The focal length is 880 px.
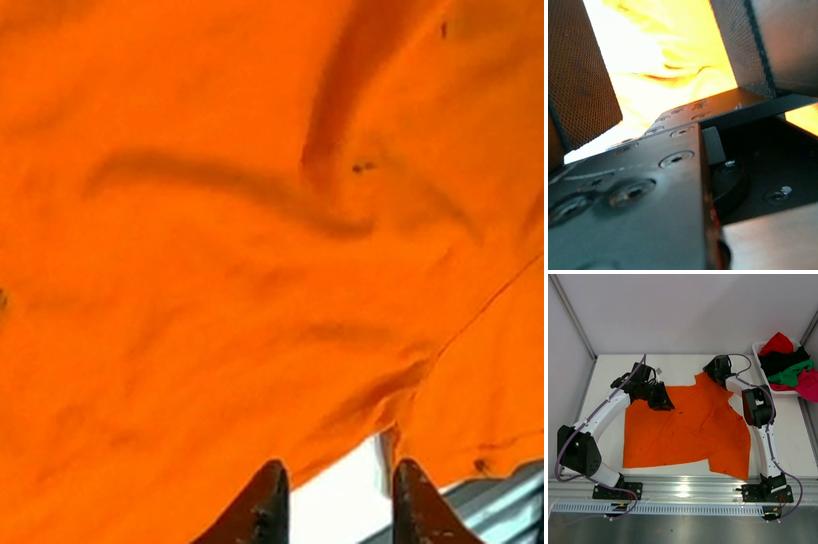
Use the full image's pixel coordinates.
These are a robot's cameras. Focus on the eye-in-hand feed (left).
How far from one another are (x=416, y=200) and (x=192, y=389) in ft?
0.40

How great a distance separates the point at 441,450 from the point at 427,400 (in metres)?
0.04

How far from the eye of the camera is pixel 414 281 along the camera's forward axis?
1.264 ft

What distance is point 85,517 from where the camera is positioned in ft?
1.08

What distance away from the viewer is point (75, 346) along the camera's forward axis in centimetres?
30.3

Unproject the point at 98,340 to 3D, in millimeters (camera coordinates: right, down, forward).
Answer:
(-59, 24, 307)

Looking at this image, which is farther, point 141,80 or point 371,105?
point 371,105

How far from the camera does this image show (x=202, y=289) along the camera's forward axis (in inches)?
12.80

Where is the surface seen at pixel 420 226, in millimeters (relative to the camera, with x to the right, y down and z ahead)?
(64, -19, 377)

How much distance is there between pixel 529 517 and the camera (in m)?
0.53

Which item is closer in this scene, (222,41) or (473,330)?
(222,41)

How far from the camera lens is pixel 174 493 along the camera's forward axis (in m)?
0.35

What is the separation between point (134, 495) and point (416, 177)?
0.559 ft

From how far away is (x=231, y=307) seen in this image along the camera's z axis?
1.100 ft

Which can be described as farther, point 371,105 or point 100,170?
point 371,105

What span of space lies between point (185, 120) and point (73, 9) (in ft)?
0.16

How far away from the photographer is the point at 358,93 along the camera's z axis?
13.12 inches
